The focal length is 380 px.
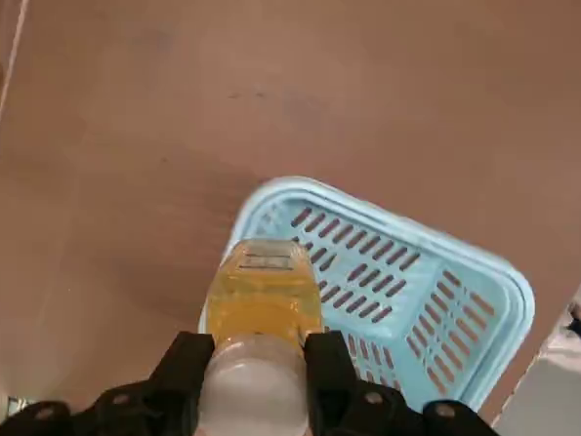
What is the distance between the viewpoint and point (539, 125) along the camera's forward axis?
52.7cm

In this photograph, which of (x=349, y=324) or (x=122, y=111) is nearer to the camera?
(x=122, y=111)

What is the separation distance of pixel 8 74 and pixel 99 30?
14.2cm

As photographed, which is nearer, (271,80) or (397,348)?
(271,80)

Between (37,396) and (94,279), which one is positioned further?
(37,396)

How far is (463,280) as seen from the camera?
1.621ft

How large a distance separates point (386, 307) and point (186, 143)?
38.5 centimetres

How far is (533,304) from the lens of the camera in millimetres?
391

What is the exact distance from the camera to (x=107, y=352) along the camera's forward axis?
1.988ft

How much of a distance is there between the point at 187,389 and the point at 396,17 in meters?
0.530

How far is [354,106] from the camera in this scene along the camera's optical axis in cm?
52.3

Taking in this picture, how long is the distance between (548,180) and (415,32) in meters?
0.283

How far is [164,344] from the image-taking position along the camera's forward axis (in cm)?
60.3

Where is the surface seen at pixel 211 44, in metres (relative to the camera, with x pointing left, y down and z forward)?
(0.105, -0.231, 0.505)

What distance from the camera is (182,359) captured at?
0.118 metres

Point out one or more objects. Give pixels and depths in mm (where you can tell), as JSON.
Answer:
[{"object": "basket", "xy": [438, 302], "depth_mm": 530}, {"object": "amber bottle", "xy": [263, 302]}]

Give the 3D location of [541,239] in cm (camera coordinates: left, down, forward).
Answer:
(-37.4, 3.2, 56.2)

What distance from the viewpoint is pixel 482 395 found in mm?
416
